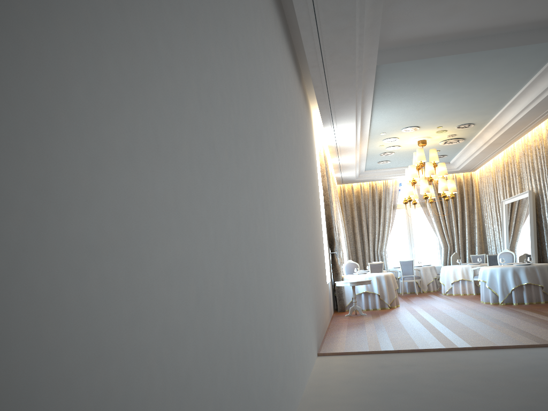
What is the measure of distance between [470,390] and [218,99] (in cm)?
368

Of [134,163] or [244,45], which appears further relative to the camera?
[244,45]

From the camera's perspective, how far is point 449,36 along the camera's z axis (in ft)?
24.1

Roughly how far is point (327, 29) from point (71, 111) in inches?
204

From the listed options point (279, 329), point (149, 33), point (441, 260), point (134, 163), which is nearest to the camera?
point (134, 163)

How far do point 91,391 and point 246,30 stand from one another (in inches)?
115

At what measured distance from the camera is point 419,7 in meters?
6.42

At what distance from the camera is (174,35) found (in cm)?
189

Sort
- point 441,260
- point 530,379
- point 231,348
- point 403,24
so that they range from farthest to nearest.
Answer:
1. point 441,260
2. point 403,24
3. point 530,379
4. point 231,348

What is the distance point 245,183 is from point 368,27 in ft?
13.8

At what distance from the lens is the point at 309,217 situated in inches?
282

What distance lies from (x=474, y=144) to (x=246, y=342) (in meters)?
12.7

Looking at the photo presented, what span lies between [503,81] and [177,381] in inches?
354

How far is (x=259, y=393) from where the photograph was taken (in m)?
2.82

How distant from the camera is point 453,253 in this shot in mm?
16927

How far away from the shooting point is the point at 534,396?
4124mm

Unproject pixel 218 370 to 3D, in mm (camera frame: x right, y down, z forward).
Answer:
(-243, 715, 2061)

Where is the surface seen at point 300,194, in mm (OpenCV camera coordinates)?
(347, -144, 6216)

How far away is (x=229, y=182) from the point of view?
255 centimetres

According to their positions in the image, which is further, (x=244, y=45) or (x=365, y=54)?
(x=365, y=54)

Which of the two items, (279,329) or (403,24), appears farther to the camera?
(403,24)

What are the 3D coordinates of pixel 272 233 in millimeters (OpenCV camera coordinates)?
(-15, 218, 3762)

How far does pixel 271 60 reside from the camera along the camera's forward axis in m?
4.60
